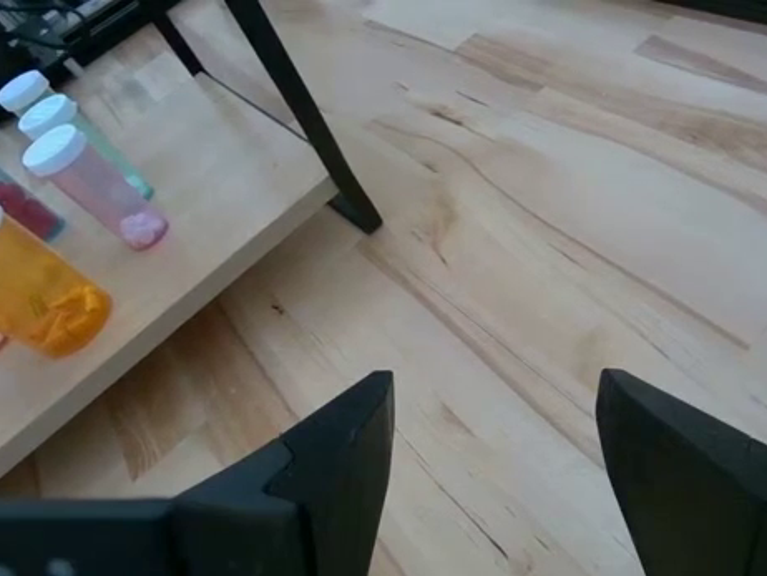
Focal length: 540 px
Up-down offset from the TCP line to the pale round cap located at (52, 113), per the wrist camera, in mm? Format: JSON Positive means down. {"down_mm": -49}
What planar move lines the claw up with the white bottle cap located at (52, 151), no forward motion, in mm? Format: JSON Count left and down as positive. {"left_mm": 182, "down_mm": -34}
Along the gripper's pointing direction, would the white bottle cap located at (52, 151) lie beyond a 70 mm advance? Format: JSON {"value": true}
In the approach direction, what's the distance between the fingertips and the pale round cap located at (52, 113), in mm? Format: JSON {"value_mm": 177}
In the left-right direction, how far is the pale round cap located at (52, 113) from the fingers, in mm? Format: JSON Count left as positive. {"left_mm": 199}
